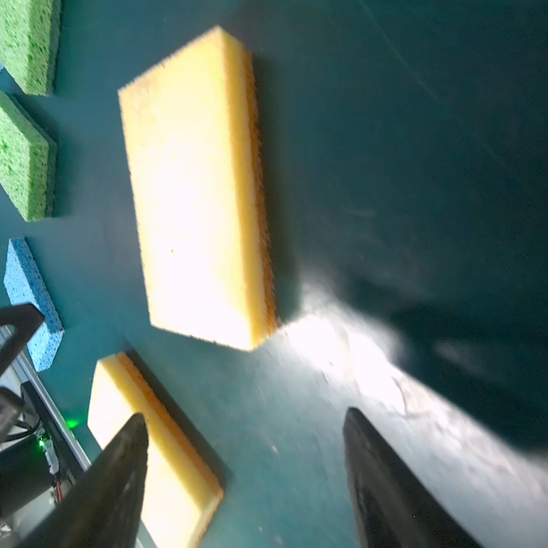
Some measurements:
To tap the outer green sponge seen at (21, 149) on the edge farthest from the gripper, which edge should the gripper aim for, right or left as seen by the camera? left
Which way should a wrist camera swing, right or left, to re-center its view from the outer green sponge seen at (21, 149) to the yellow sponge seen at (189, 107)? right
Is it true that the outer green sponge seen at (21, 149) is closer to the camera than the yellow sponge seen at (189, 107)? no
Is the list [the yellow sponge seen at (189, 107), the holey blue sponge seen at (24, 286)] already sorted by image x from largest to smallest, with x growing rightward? yes
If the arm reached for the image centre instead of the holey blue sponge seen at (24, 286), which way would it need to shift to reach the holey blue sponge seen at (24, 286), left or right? left
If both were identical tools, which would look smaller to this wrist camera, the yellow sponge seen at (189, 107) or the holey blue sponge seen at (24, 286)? the holey blue sponge
